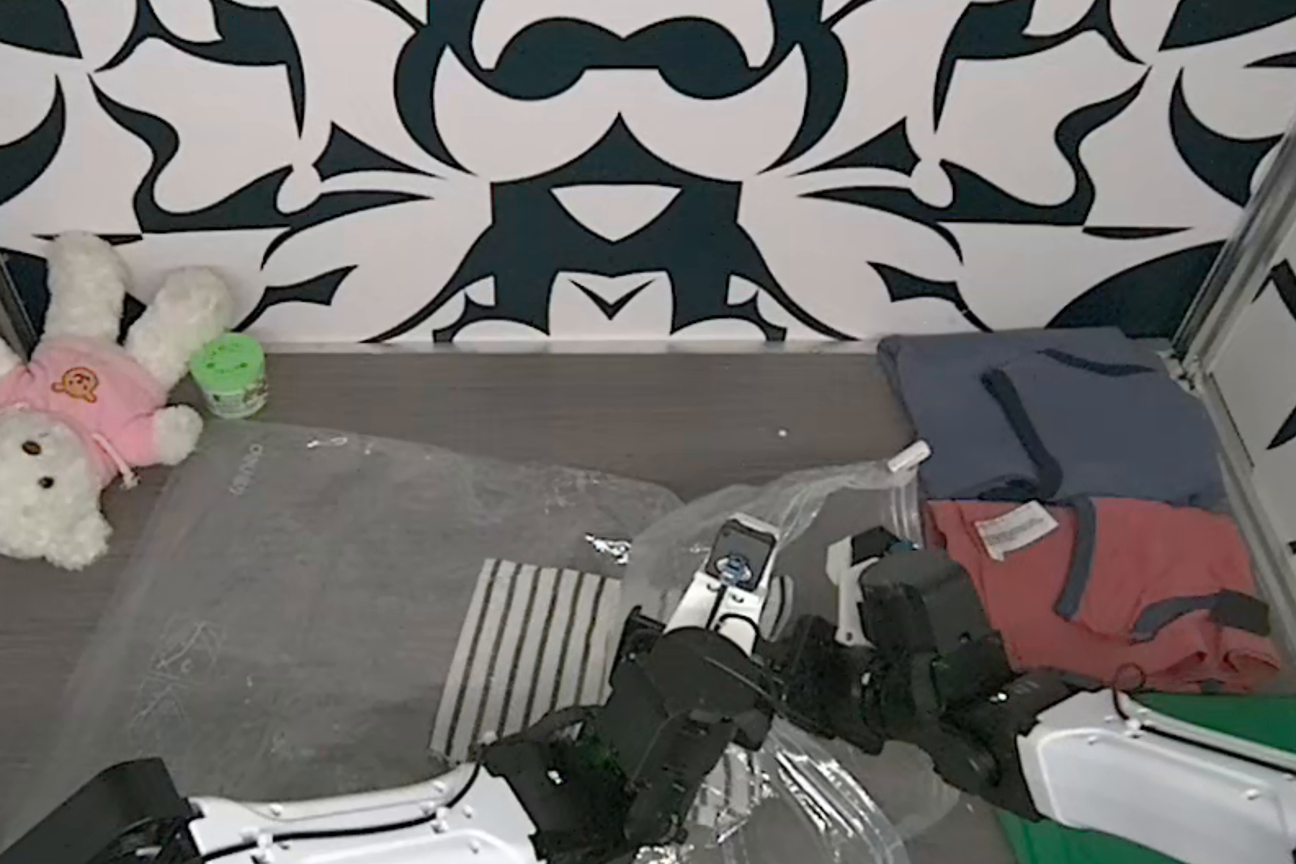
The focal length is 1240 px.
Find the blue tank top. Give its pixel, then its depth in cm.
(1035, 412), 114.9 cm
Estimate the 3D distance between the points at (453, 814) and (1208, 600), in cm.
73.6
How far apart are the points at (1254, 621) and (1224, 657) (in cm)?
5.2
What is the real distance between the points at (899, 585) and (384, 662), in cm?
43.7
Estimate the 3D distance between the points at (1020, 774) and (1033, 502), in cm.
47.4
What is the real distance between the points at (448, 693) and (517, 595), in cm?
10.6
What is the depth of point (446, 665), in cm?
98.8
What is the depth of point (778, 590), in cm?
96.9
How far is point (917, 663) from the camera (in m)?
0.71
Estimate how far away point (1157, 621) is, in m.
1.00
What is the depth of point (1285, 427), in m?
1.14
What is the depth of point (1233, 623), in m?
1.00
